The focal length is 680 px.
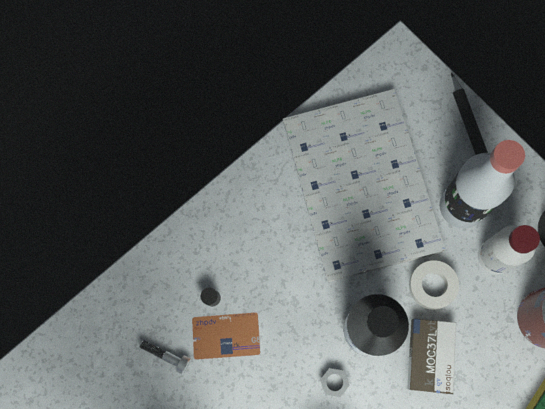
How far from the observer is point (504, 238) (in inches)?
30.57

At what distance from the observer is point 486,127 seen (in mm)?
918

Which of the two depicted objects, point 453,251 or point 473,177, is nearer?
point 473,177

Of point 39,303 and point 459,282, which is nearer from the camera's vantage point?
point 459,282

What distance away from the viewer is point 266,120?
1.611m

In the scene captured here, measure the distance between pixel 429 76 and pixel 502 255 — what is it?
285 millimetres

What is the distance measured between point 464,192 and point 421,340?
0.198 m

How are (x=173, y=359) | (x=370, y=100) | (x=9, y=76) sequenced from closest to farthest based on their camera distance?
(x=173, y=359) → (x=370, y=100) → (x=9, y=76)

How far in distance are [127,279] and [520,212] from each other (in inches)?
20.57

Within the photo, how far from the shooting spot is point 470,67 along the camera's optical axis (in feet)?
5.266

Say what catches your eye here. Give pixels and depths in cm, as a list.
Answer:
- bottle [376,326]: 66.7 cm
- bolt [167,356]: 86.4 cm
- marker [468,117]: 90.7 cm
- box [432,356]: 83.2 cm

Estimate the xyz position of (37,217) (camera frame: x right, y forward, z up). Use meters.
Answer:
(-0.548, 1.599, -0.029)

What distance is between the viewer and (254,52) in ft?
5.421

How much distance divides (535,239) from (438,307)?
15.9 cm

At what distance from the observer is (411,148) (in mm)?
903

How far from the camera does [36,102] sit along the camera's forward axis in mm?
1664

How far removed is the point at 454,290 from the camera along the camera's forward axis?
2.805 feet

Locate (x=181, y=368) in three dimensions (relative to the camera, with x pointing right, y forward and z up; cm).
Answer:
(-11.4, 85.5, -20.5)
